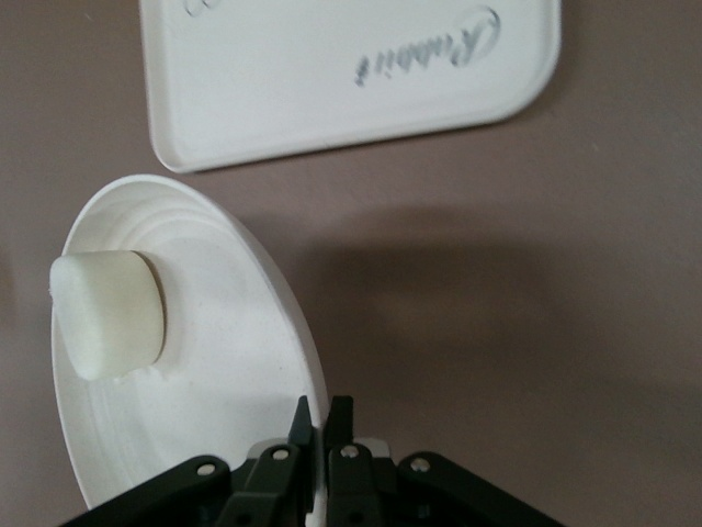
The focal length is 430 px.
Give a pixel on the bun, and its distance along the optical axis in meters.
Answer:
(108, 313), 0.208 meters

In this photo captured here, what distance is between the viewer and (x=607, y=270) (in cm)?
20.9

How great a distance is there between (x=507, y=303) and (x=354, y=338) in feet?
0.33

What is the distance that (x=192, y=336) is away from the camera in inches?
8.68

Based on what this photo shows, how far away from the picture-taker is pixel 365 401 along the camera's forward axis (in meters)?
0.28

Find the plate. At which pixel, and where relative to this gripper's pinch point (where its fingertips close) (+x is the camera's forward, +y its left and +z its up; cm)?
(219, 362), offset (4.7, 5.6, 1.1)

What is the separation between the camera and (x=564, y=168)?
214mm

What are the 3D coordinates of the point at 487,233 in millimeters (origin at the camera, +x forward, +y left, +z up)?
(235, -74, 18)

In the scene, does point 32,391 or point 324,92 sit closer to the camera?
point 324,92

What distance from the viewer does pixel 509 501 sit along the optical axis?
96mm

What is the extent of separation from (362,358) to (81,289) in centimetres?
16.5

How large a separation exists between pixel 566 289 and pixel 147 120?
1.154 ft

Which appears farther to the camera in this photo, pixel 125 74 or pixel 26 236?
pixel 26 236

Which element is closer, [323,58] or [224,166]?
[323,58]

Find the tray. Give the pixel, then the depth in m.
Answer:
[329, 66], 0.268 m

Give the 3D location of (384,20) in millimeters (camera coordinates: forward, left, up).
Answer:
(247, -18, 143)

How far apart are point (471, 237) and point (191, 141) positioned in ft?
0.76

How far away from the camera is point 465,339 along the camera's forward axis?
247 millimetres

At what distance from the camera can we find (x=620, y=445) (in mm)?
213

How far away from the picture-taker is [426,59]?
0.24m
